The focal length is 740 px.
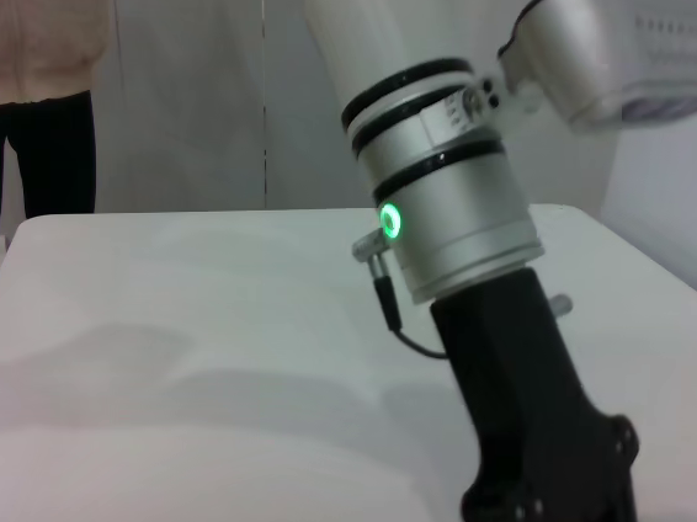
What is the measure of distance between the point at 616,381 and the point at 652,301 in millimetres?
152

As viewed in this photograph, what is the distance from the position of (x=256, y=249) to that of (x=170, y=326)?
155 mm

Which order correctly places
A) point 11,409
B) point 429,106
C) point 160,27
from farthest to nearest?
point 160,27 > point 11,409 > point 429,106

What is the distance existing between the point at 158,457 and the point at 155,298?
19.0 centimetres

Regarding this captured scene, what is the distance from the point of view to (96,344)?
0.526 m

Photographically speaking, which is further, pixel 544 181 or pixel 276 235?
pixel 544 181

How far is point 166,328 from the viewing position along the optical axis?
1.807 feet

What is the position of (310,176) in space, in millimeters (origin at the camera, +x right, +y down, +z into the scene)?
(-101, -227, 2013)

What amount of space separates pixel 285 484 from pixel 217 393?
0.312ft

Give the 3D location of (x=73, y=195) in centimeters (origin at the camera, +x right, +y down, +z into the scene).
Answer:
(-51.0, -12.2, 141.4)

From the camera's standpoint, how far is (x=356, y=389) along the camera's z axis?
1.630 ft

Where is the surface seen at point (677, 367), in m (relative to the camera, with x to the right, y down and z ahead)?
(0.246, 0.080, 0.554)

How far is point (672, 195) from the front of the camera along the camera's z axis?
0.751 m

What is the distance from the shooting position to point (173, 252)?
2.188 feet

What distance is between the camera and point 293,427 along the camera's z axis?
0.455 meters

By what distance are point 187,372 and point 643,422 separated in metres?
0.303

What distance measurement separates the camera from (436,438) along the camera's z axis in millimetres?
455

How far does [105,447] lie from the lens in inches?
16.89

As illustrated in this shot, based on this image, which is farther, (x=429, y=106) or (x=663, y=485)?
(x=663, y=485)

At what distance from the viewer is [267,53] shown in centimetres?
184.4

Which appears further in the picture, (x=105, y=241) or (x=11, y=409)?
(x=105, y=241)

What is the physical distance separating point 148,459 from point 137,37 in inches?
60.32

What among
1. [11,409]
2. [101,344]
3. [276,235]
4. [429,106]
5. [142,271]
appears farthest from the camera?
[276,235]
